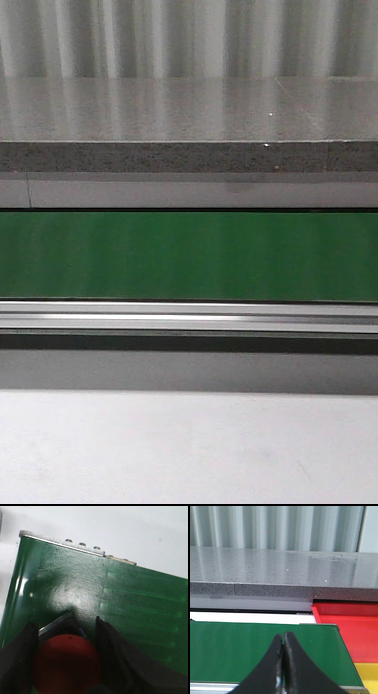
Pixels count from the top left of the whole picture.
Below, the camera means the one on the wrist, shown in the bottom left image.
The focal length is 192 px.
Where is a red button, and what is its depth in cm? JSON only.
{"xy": [66, 662], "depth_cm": 10.8}
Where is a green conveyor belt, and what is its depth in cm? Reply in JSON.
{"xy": [125, 604], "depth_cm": 18.4}
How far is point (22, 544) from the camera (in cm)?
17.5
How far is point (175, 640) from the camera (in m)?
0.19
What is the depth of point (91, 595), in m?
0.18
